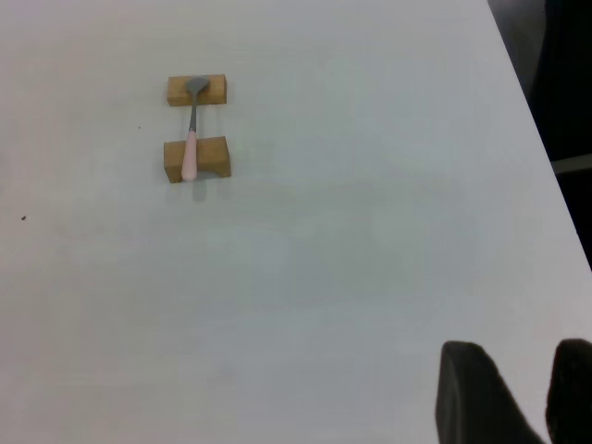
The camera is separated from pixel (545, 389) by 454 mm.
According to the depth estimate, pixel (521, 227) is 526 mm from the camera.
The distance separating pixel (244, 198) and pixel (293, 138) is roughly 87 mm.
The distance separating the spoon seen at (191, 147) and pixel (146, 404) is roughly 230 mm.
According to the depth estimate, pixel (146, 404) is 451 mm from the camera.
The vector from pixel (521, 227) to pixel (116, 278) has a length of 373 mm.
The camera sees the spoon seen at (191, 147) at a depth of 528 mm.
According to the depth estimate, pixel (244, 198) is 544 mm from the camera.
